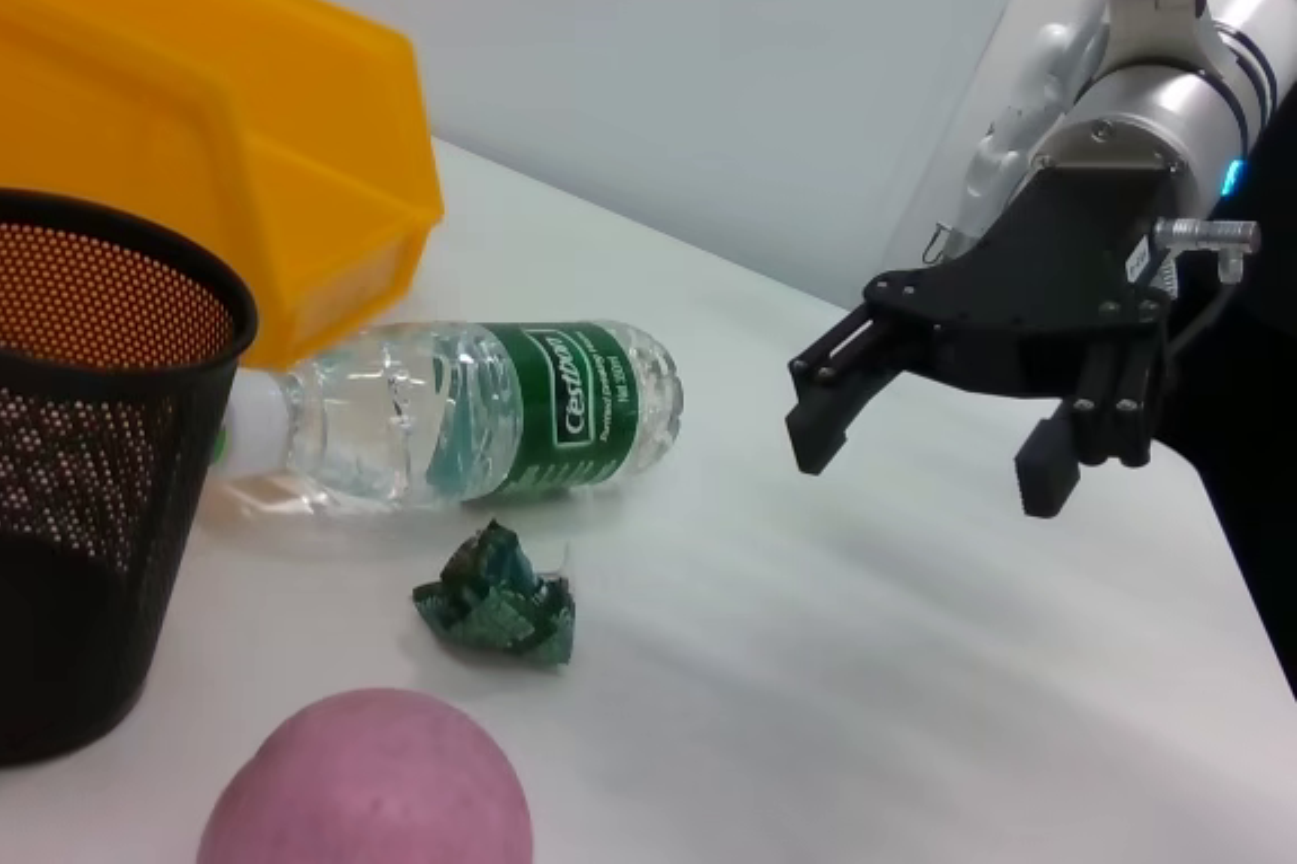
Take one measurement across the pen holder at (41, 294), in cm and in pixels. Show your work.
True size: about 12.9 cm
Edges: (55, 197), (55, 752)
Apparent size = 752 - 197 = 555 px
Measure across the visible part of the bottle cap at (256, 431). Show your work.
True size: about 3.1 cm
Edges: (244, 477), (272, 375)
Apparent size = sqrt((272 - 244)^2 + (477 - 375)^2) = 106 px
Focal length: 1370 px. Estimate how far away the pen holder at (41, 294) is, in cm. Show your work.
Distance = focal length * true size / apparent size = 1370 * 12.9 / 555 = 31.8 cm
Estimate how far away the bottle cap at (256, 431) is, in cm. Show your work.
Distance = focal length * true size / apparent size = 1370 * 3.1 / 106 = 40.1 cm
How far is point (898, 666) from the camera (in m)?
0.474
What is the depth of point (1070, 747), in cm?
46.5
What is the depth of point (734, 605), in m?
0.473
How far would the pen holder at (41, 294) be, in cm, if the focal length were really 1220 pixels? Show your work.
Distance = focal length * true size / apparent size = 1220 * 12.9 / 555 = 28.4 cm
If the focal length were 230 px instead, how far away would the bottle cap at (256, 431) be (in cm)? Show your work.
Distance = focal length * true size / apparent size = 230 * 3.1 / 106 = 6.7 cm
